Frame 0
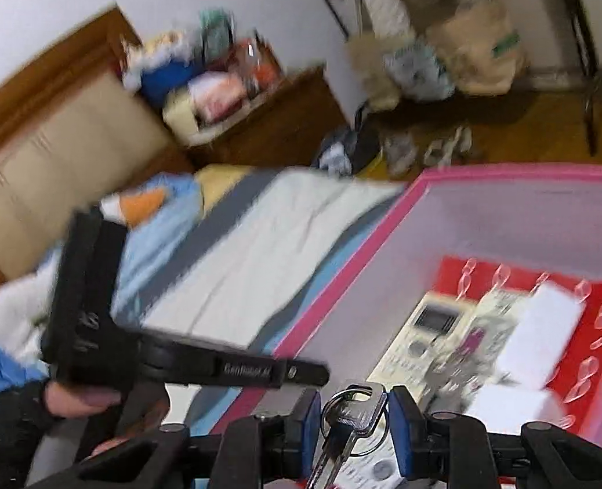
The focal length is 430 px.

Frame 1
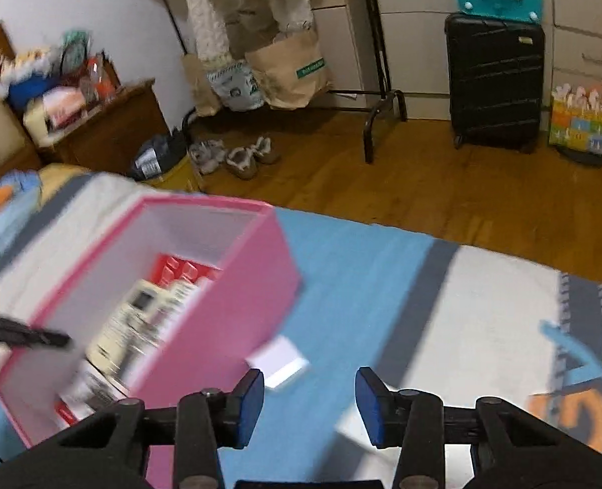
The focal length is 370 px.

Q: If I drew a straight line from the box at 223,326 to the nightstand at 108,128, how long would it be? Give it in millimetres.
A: 1134 mm.
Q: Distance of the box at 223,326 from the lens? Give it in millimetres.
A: 280 mm.
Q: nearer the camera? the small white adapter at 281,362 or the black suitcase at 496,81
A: The small white adapter.
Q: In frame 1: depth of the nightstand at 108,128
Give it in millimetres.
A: 1115 mm.
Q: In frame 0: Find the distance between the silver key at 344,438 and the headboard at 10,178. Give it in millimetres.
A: 1239 mm.
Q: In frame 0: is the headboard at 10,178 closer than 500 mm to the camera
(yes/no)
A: No.
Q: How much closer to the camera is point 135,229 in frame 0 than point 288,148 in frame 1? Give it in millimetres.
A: 726 mm.
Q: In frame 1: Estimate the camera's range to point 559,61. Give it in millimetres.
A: 1085 mm.
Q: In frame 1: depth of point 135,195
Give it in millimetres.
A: 698 mm.
